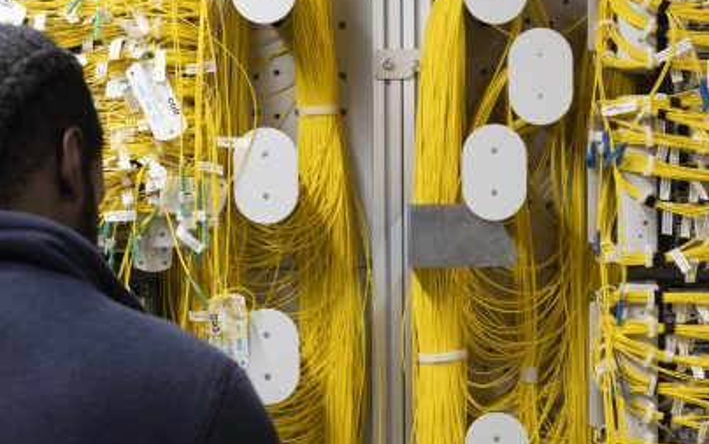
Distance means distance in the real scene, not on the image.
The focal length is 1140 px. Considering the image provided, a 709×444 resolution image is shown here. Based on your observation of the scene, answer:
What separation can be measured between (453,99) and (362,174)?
0.30 meters

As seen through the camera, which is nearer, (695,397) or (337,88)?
(695,397)

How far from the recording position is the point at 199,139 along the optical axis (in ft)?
7.06

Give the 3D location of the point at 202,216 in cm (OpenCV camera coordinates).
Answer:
(-28, -1, 214)

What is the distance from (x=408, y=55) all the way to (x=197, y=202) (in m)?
0.51

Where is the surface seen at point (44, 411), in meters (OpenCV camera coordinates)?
(-0.24, 0.15, 0.89)

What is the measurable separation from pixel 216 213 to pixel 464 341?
533mm

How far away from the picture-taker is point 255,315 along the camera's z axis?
215 cm

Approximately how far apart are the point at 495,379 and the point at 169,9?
3.19 feet

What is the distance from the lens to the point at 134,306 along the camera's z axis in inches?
41.6

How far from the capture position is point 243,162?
2163 mm

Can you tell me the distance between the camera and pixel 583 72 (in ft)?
7.56

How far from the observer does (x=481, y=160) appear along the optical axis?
82.6 inches

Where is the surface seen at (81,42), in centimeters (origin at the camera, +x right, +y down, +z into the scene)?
(-51, -34, 220)

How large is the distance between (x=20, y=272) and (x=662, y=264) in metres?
1.38

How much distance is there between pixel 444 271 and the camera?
2.18 m

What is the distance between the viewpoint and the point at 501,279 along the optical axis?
235cm

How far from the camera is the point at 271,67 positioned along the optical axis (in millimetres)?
2396

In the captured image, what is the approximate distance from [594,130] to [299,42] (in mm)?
601
